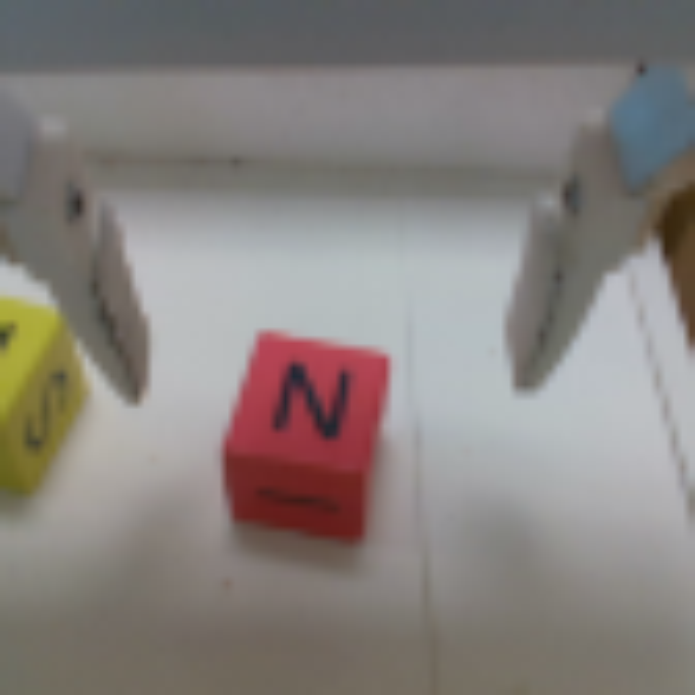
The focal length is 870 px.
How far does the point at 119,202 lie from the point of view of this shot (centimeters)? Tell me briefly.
The depth of the point at 119,202 is 29.0 cm.
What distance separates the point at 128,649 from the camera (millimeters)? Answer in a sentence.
The range from the camera to the point at 128,649 is 207 mm.
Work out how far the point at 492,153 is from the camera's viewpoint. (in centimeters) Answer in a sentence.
The distance between the lens and the point at 492,153 is 30.6 cm.
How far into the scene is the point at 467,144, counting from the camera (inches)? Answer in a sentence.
The z-distance from the camera to the point at 467,144 is 11.9 in.
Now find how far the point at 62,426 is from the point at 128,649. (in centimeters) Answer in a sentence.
Between the point at 128,649 and the point at 62,426, the distance is 6.1 cm.
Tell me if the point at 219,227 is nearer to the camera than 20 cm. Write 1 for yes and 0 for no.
0
